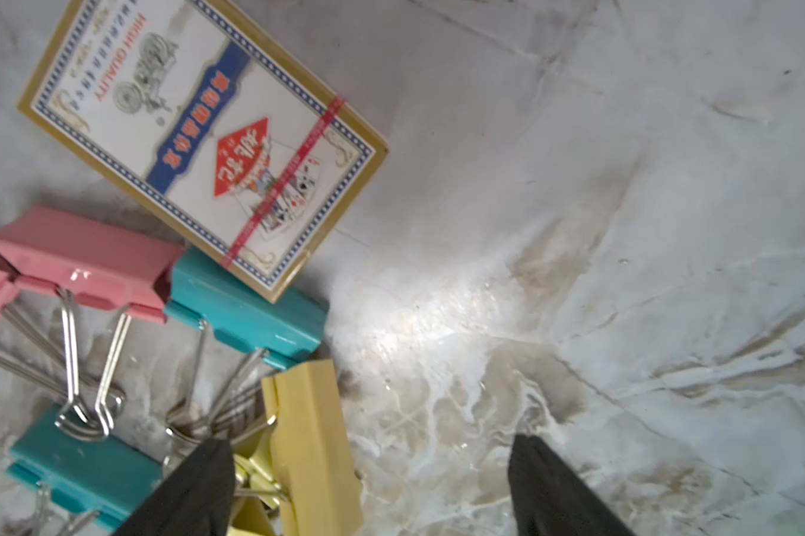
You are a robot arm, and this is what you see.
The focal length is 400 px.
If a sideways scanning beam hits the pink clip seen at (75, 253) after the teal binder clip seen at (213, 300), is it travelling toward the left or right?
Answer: left
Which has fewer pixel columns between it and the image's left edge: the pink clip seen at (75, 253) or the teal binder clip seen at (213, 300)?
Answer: the pink clip
